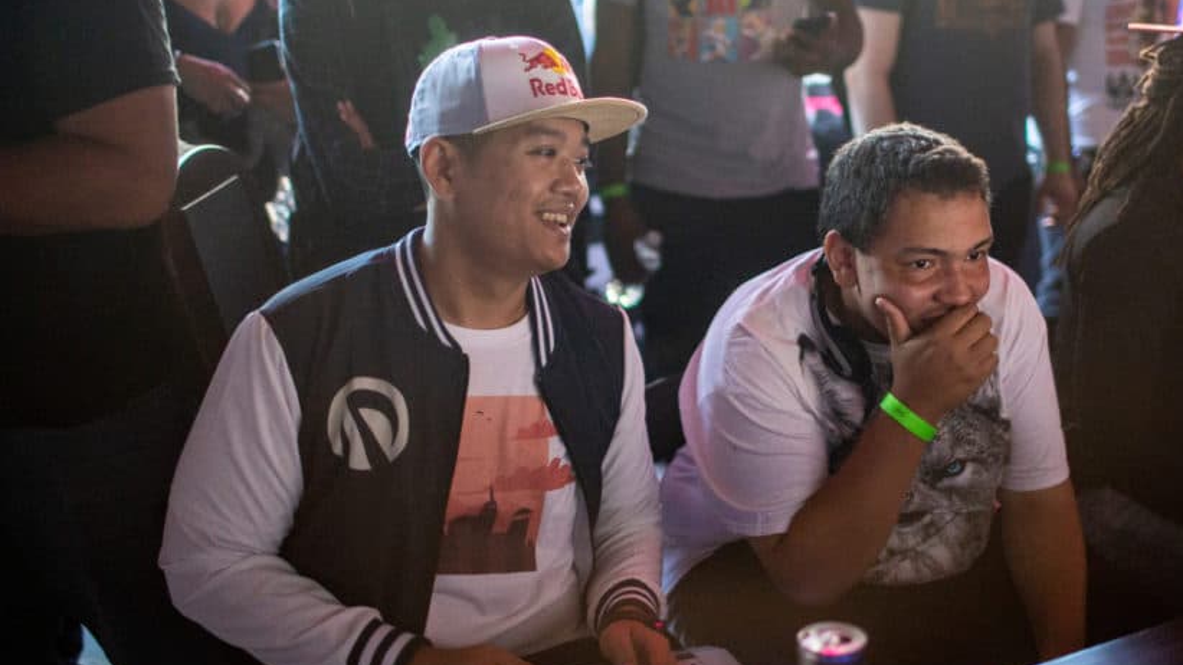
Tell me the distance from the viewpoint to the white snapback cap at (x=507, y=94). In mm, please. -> It's 2180 mm away.
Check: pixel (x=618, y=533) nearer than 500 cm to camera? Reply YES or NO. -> YES.
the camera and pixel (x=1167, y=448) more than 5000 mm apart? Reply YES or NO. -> NO.
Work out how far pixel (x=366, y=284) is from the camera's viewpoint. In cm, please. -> It's about 213.1 cm away.
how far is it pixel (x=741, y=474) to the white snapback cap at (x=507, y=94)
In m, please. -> Approximately 0.452 m.
